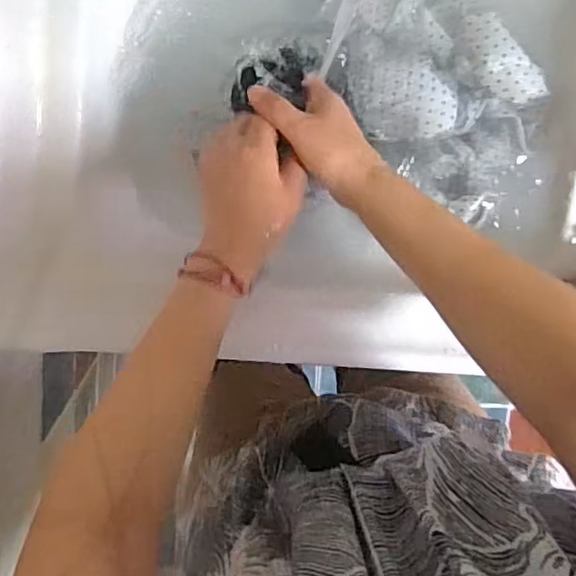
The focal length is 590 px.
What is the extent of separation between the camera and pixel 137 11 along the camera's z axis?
19.37 inches

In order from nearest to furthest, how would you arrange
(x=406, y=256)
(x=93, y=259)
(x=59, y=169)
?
(x=406, y=256) < (x=59, y=169) < (x=93, y=259)

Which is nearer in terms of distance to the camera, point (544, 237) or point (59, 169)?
point (59, 169)

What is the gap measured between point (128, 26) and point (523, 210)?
39.1cm

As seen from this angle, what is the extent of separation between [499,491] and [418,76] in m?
0.34

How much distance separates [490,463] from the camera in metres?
0.34

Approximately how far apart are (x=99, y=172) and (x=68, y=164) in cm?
3.6

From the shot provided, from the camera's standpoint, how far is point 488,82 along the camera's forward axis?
0.51m

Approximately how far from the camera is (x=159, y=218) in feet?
1.86

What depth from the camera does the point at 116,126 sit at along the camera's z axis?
1.683 ft

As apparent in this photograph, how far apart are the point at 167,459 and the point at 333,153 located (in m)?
0.24

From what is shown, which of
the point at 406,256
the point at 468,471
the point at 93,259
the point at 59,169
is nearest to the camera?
the point at 468,471

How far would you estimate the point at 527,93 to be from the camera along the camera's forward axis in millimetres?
507

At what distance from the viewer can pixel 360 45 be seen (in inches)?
20.19

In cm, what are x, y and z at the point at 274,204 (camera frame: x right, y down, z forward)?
(-1.0, -6.3, 41.7)

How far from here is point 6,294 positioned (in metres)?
0.49

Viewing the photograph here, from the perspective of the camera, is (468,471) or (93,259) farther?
(93,259)

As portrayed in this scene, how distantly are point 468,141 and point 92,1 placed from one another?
1.165 feet

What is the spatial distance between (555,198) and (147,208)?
373mm

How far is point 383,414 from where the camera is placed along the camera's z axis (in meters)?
0.49

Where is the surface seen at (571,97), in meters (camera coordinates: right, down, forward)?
(0.240, -0.165, 0.493)

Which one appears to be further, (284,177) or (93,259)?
(93,259)

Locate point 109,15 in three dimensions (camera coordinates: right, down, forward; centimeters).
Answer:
(-15.3, -23.5, 46.8)
